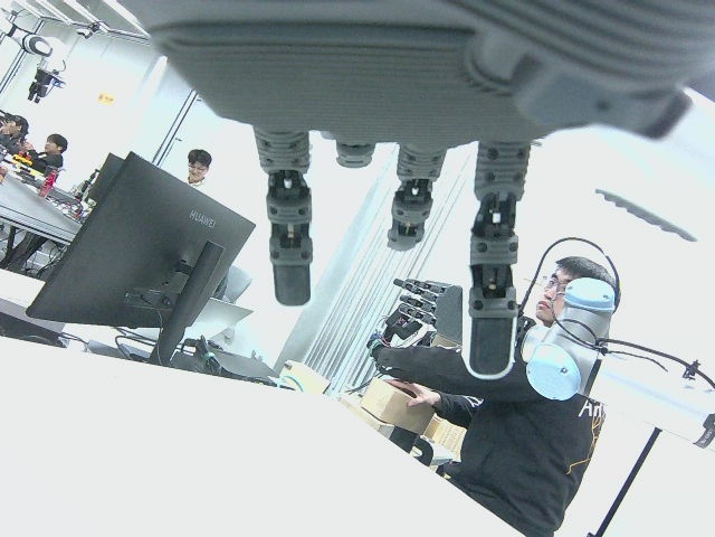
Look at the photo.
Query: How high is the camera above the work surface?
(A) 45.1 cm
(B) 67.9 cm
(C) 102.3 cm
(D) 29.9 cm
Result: (D) 29.9 cm
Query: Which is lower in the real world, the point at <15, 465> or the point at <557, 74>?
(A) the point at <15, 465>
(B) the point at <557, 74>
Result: (A) the point at <15, 465>
